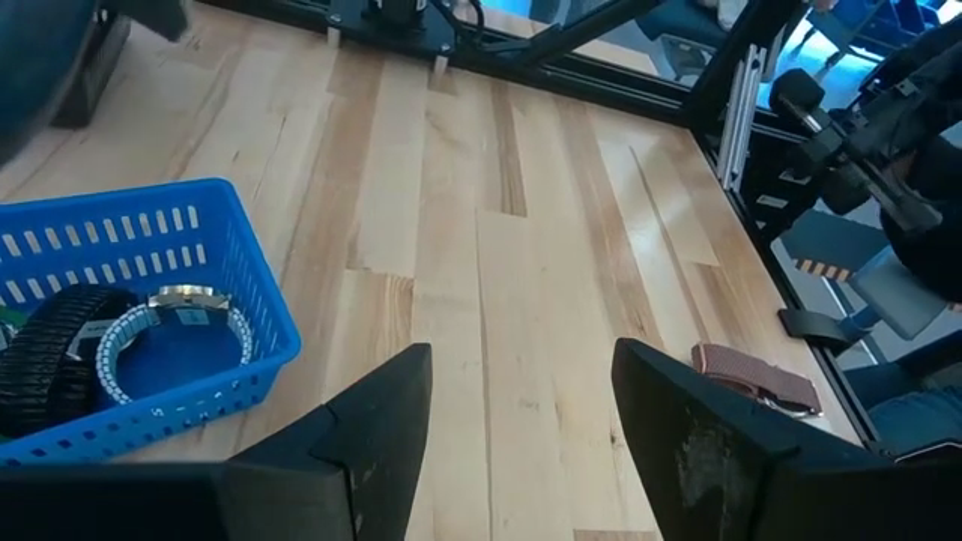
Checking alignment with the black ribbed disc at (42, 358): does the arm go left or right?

That's left.

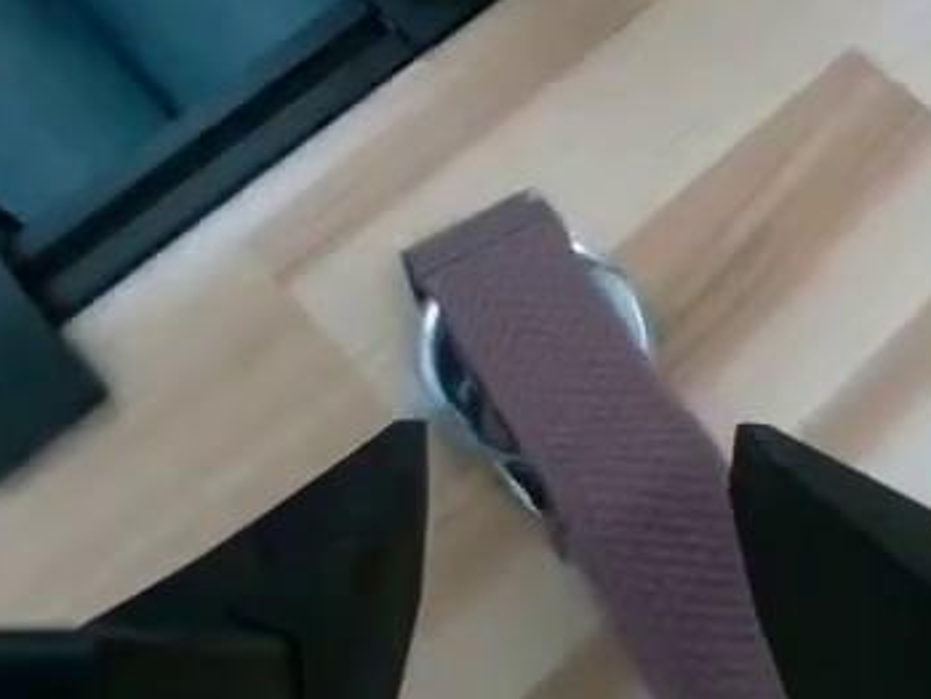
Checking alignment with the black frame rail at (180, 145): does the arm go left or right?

That's left.

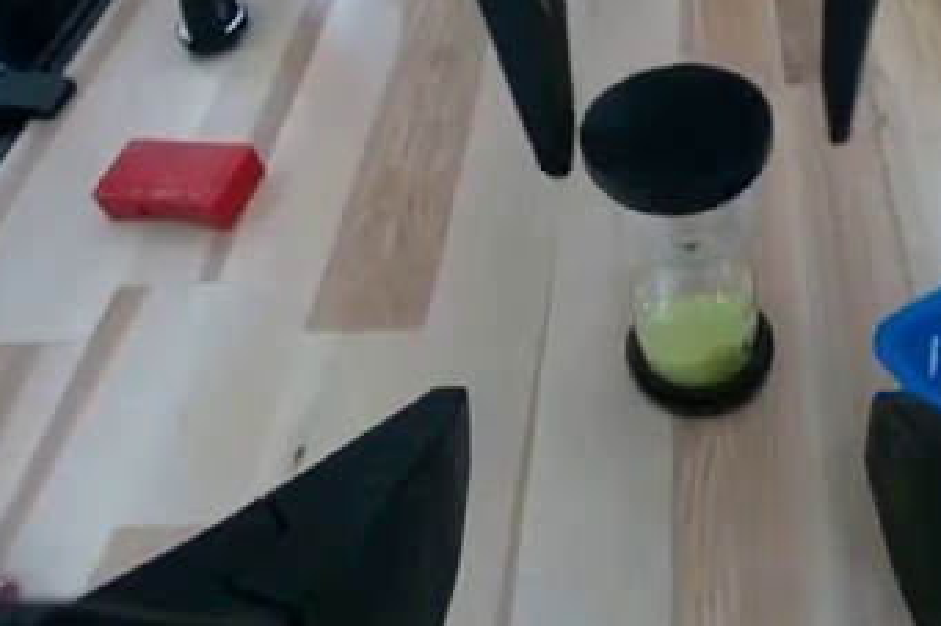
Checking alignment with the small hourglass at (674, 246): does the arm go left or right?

That's right.

